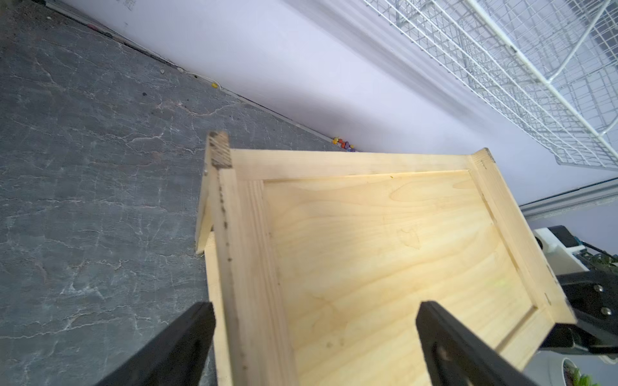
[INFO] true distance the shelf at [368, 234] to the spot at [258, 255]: 8.2 centimeters
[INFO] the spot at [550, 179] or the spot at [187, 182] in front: the spot at [187, 182]
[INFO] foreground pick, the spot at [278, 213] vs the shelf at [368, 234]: the spot at [278, 213]
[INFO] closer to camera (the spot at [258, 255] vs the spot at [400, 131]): the spot at [258, 255]
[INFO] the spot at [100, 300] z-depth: 22.6 centimeters
